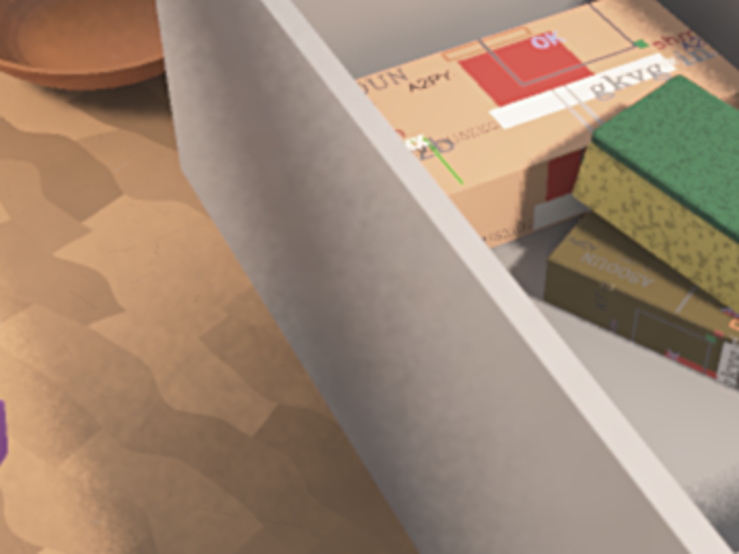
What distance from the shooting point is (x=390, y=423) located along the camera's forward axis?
0.516 m

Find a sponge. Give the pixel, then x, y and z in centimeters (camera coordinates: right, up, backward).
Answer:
(717, 196), at (13.1, 3.0, -56.5)

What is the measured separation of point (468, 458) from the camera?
0.452m

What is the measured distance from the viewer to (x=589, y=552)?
389 millimetres

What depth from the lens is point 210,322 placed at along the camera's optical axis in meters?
0.620

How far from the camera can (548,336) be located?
0.381 metres

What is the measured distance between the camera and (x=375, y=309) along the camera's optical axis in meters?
0.487

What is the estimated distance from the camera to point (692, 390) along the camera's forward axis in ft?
1.919
